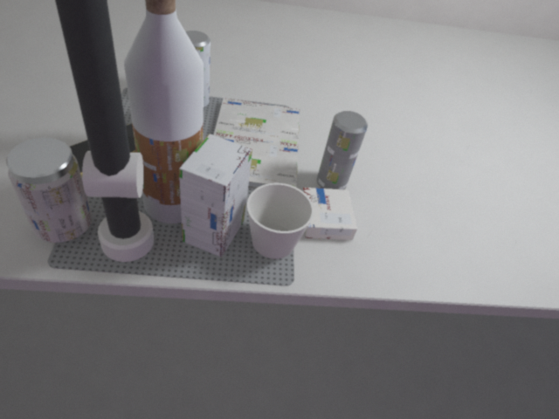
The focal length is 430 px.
<question>Say whether the book near (x=265, y=139) sits closer to the lens than the box near (x=330, y=215) does. Write 1 for yes and 0 for no.</question>
<answer>0</answer>
<question>What's the z-distance of the can near (x=341, y=149) from the camera in cm?</question>
<answer>65.4 cm</answer>
<question>Compute the norm of the vector from the book near (x=265, y=139) to the can near (x=341, y=149). Use cm.</question>
<answer>17.3 cm</answer>
<question>How far back from the lens is the point at (x=310, y=59) in cm?</question>
<answer>102.0 cm</answer>
<question>Let me know the depth of the bottle near (x=164, y=106). Use cm.</question>
<answer>48.4 cm</answer>
<question>Let me know the depth of the point at (x=242, y=257). Use cm.</question>
<answer>61.1 cm</answer>
<question>The point at (x=40, y=120) closer than the point at (x=64, y=58)? Write 1 for yes and 0 for no.</question>
<answer>1</answer>
